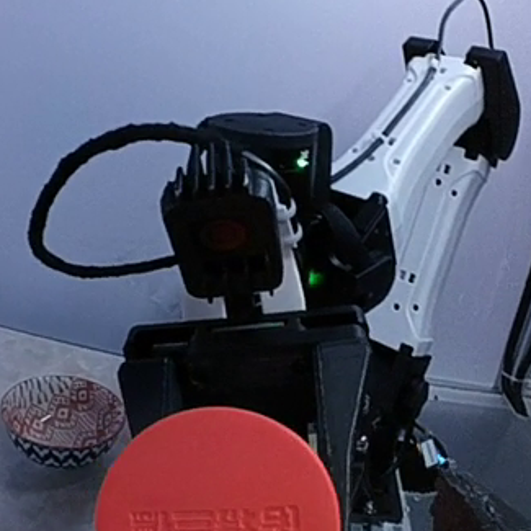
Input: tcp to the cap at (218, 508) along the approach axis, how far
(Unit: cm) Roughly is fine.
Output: Estimated 1 cm.
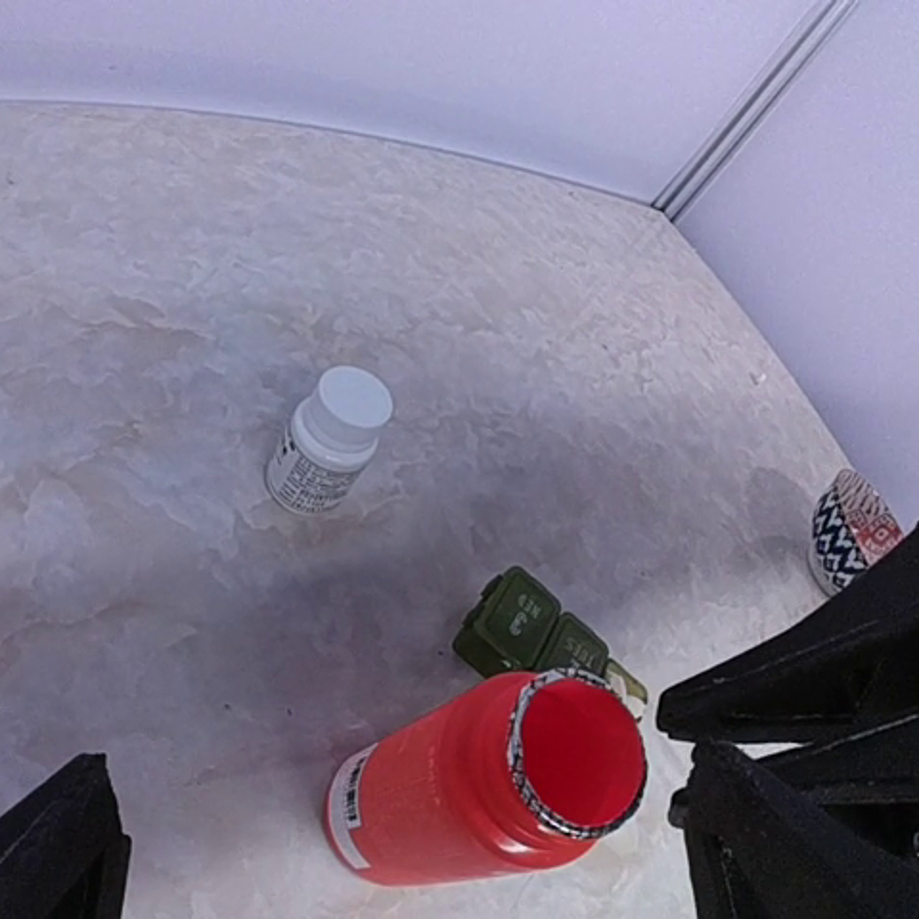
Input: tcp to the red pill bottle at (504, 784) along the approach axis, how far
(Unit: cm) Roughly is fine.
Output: Estimated 3 cm.
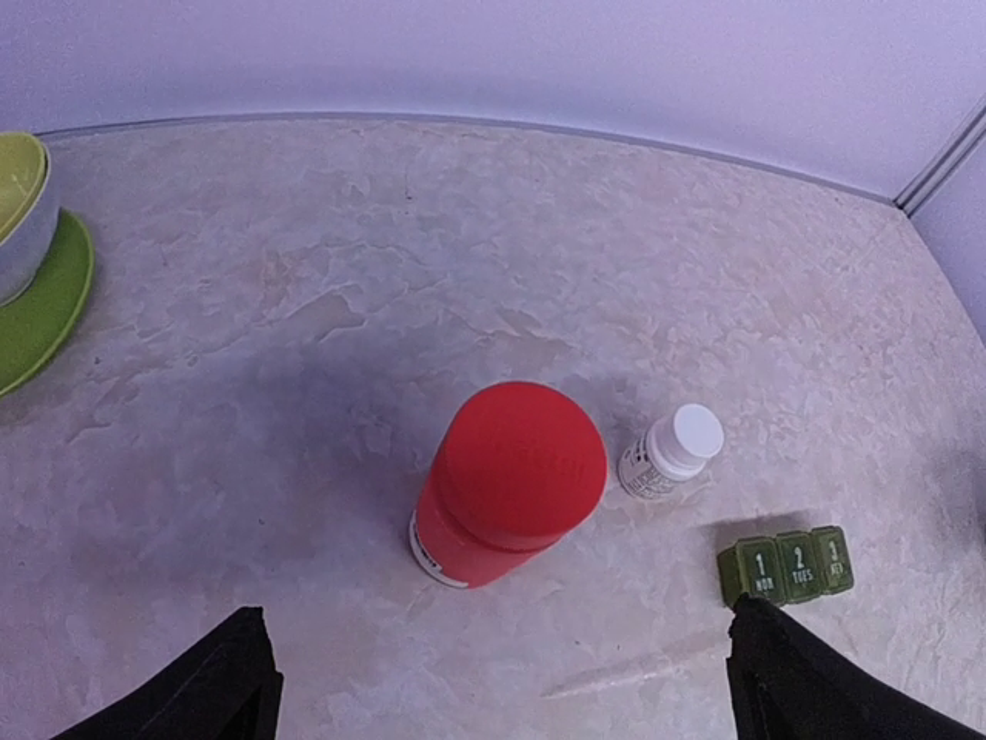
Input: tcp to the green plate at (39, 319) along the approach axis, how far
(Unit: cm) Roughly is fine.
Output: Estimated 17 cm.
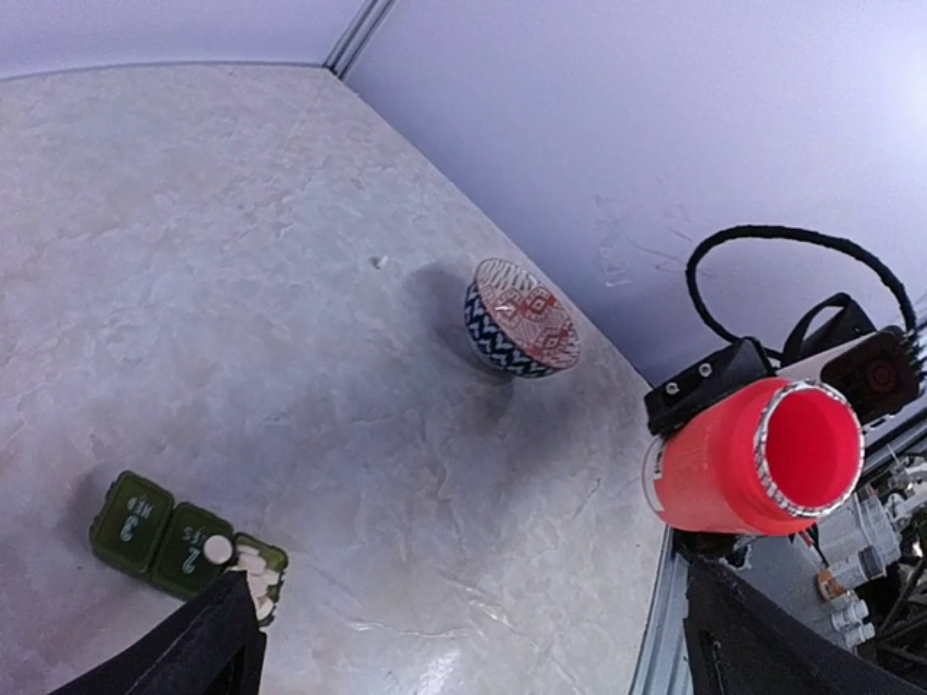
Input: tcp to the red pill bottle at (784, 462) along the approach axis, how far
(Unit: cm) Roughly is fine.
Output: Estimated 6 cm.
